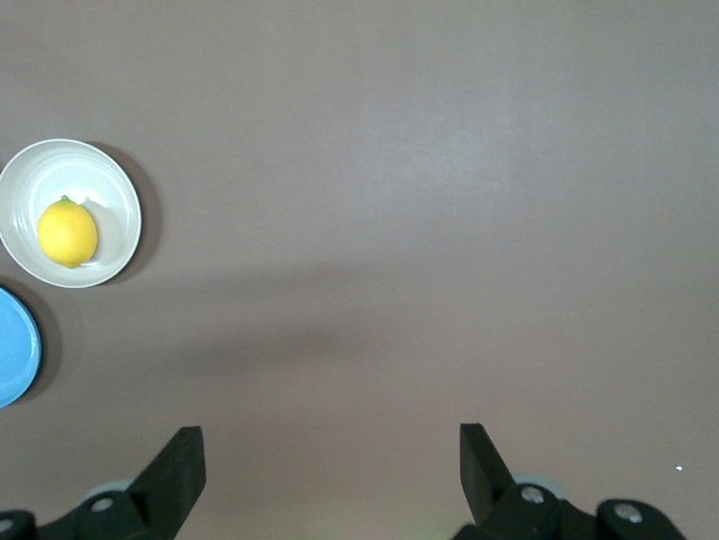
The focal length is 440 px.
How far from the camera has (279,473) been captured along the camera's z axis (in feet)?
2.143

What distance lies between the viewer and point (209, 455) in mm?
654

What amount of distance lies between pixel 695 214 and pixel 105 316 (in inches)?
33.02

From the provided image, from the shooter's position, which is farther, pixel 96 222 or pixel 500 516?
pixel 96 222

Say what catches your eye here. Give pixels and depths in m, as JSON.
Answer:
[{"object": "yellow lemon", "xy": [67, 233], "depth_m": 0.554}, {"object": "empty blue plate", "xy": [14, 350], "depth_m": 0.614}, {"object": "pale pink-beige plate", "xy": [114, 191], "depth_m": 0.599}]

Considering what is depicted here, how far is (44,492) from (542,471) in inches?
30.12

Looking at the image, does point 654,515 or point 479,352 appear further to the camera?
point 479,352

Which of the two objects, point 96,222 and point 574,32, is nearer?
point 574,32

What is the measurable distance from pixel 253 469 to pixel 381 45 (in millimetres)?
629

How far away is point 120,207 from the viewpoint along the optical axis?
0.601 m

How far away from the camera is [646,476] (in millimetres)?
636

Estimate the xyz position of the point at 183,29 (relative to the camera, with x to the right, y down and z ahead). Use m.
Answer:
(-0.234, -0.317, 0.565)

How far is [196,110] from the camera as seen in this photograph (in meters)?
0.583

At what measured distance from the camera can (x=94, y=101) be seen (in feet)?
1.920

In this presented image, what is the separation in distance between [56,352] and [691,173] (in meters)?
0.929

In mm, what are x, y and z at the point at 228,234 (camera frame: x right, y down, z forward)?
(-187, -52, 607)

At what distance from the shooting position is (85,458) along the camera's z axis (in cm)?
66.5

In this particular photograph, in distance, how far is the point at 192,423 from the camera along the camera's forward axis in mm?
648
